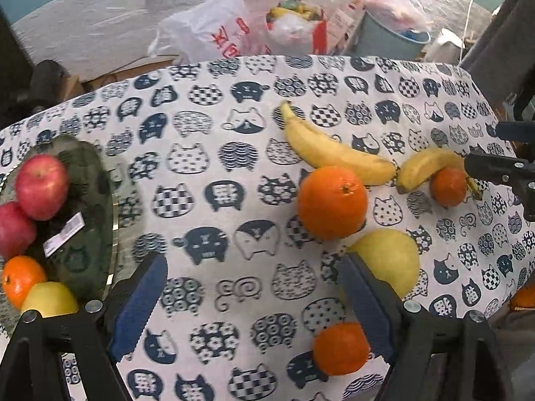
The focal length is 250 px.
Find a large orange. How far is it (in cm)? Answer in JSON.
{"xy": [332, 202], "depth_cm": 19.9}
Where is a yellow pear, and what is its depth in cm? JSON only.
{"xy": [388, 260], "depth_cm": 17.0}
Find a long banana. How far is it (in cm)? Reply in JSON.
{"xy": [330, 151], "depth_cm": 24.5}
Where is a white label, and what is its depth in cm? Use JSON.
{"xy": [63, 239], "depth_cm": 23.1}
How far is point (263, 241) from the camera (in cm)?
23.1
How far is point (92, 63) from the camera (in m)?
0.710
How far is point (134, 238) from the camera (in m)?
0.221
